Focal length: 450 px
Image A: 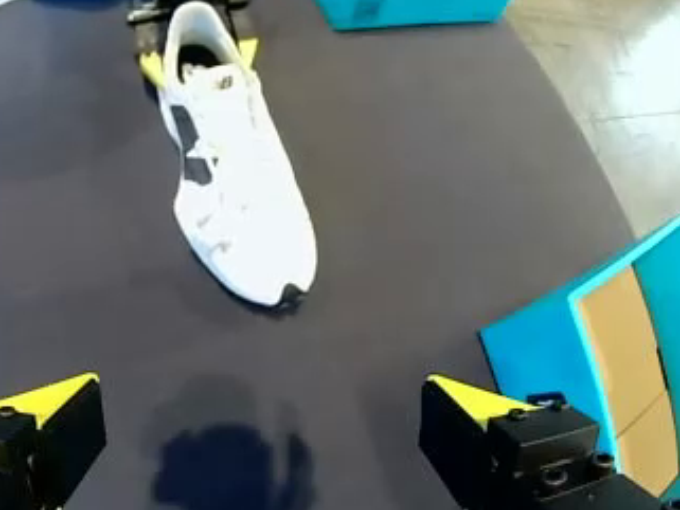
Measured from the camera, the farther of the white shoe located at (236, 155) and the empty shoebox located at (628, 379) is the empty shoebox.
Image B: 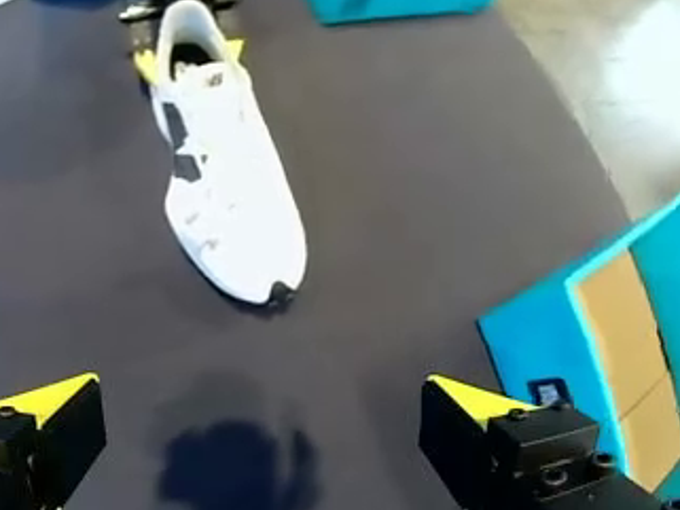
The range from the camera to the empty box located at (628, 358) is 486 mm.
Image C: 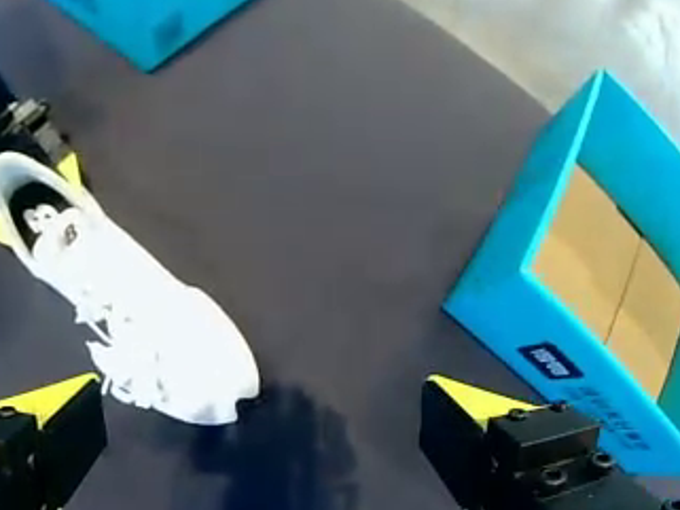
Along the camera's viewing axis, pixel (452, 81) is 532 mm out.
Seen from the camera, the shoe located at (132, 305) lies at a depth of 297 mm.
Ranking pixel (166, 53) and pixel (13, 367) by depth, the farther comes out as pixel (166, 53).
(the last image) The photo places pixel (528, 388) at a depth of 438 mm.
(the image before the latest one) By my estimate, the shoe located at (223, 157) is 348 mm from the camera.
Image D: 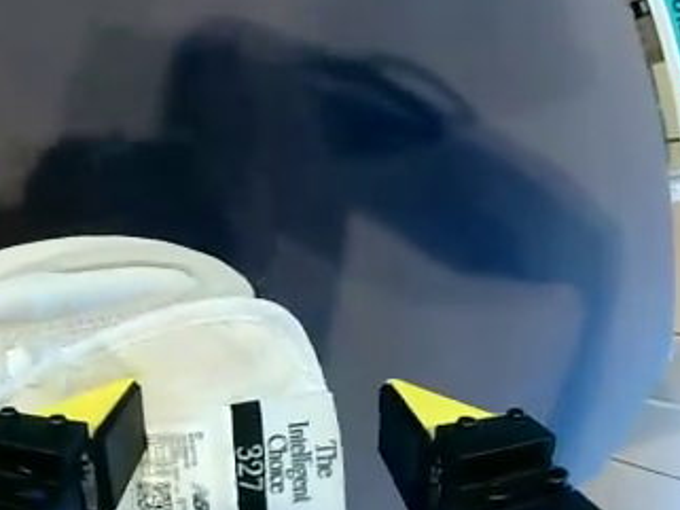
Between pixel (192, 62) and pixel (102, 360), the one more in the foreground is pixel (102, 360).
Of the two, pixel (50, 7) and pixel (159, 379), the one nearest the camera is pixel (159, 379).
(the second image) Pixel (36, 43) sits 422 mm from the camera.
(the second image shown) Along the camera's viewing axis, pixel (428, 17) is 585 mm out.
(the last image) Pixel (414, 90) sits 258 mm from the camera.
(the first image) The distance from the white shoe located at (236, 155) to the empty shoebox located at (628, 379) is 546 mm.
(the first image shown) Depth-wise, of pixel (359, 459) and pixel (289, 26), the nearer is pixel (359, 459).
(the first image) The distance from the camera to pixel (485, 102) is 559 mm.
